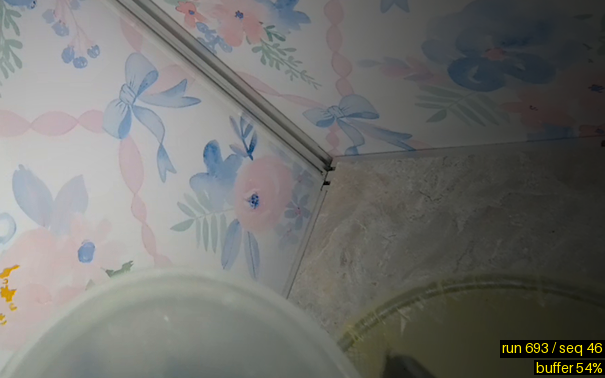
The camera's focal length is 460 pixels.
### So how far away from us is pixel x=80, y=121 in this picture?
24.8 inches.

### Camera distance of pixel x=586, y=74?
22.8 inches.

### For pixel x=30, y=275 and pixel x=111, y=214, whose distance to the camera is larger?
Pixel x=111, y=214.

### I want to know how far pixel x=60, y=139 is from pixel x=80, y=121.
1.6 inches.

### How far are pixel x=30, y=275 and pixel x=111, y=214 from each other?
5.6 inches.

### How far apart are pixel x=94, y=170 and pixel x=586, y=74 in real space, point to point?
24.2 inches.

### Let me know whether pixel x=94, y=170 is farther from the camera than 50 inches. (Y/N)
N.

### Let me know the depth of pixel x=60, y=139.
23.9 inches.

